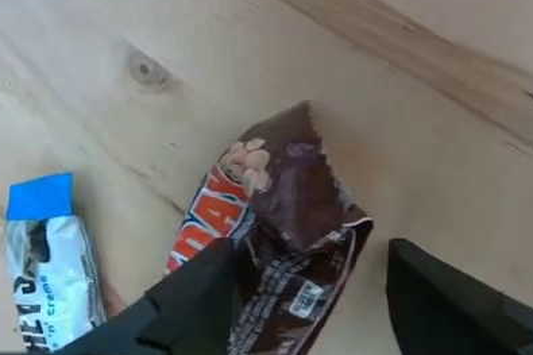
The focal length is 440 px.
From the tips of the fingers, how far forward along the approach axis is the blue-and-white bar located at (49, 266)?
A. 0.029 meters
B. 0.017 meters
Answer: B
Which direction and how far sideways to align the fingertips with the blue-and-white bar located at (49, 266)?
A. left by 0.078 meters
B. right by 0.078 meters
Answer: A
